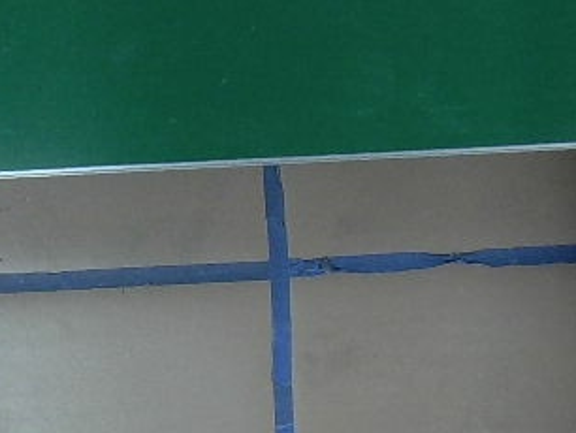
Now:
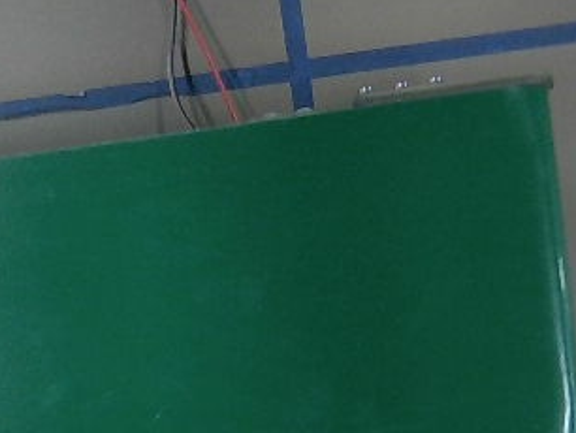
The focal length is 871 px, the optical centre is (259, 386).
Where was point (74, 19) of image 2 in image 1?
out of view
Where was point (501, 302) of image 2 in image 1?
out of view
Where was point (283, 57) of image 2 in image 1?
out of view
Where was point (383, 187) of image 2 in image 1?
out of view
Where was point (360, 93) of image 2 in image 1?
out of view
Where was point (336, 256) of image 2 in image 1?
out of view
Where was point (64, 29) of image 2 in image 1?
out of view
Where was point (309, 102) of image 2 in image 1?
out of view
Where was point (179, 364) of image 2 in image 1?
out of view
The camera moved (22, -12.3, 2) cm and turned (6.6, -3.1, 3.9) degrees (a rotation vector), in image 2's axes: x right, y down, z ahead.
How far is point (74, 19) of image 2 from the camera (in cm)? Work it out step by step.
In image 1: out of view, so can't triangulate
Estimated depth ≈ 43.1 cm
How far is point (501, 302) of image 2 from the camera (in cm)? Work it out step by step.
In image 1: out of view, so can't triangulate
Estimated depth ≈ 35.9 cm
